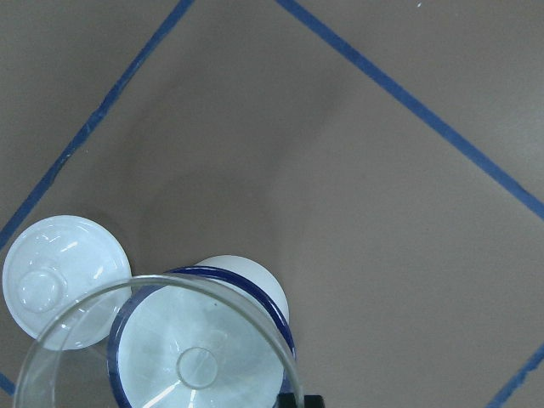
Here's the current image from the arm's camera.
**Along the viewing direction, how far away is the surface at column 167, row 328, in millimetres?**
204 mm.

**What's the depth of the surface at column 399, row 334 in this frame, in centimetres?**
31.5 cm.

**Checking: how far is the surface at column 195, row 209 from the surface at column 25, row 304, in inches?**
5.7 in.

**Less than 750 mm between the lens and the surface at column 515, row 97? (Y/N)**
Y.

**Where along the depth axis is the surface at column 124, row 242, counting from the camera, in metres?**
0.325 m.

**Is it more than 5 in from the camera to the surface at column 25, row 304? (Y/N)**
Y.

